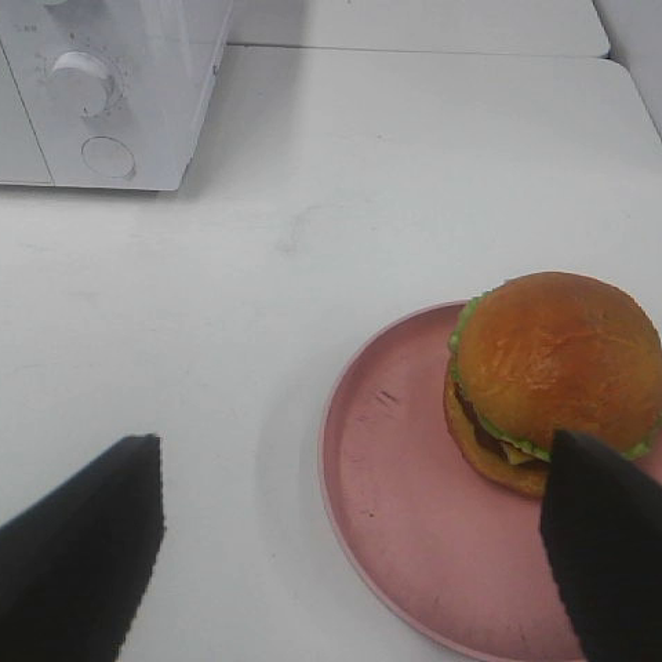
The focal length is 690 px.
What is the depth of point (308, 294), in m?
0.456
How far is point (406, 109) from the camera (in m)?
0.606
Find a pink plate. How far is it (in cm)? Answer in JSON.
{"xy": [396, 483], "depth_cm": 36.5}
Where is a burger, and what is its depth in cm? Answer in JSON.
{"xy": [560, 377], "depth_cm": 30.9}
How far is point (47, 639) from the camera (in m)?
0.077
